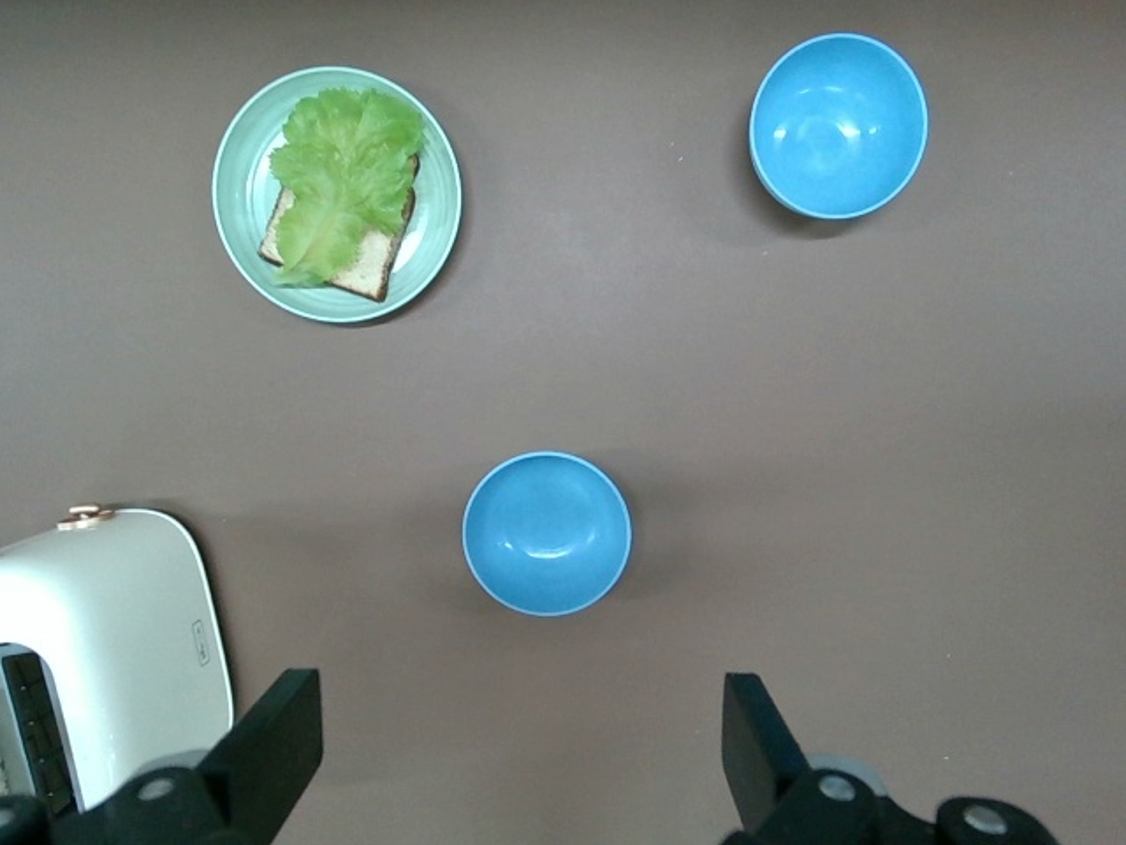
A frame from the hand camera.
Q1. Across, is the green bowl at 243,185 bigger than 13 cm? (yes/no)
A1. Yes

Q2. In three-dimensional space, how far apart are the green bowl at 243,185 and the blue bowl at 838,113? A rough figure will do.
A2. Measured in 3D, the distance from the green bowl at 243,185 to the blue bowl at 838,113 is 48 cm.

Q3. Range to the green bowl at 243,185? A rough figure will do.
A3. The green bowl at 243,185 is at a depth of 55 cm.

